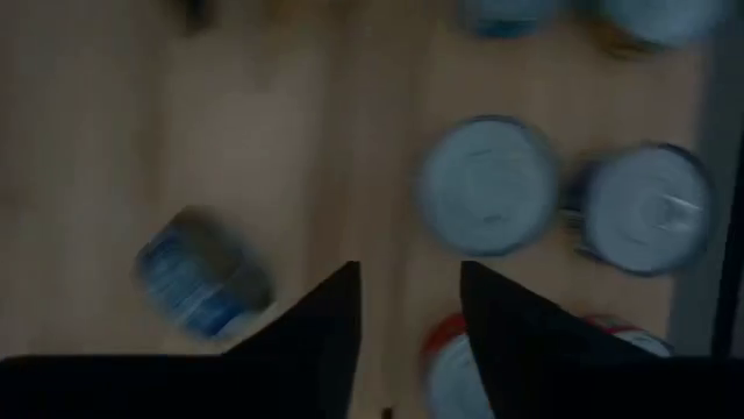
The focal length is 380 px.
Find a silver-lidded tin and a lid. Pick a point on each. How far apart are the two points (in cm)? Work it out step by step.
Silver-lidded tin: pixel (202, 274), depth ≈ 21.5 cm
Lid: pixel (489, 187), depth ≈ 22.9 cm
Offset across the image ≈ 17.6 cm
Depth offset = 22.9 - 21.5 = 1.4 cm
Straight-line distance = sqrt(offset across the image^2 + depth offset^2) = sqrt(17.6^2 + 1.4^2) = 17.7 cm
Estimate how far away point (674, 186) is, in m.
0.24
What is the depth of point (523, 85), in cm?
25.8
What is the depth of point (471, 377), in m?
0.24
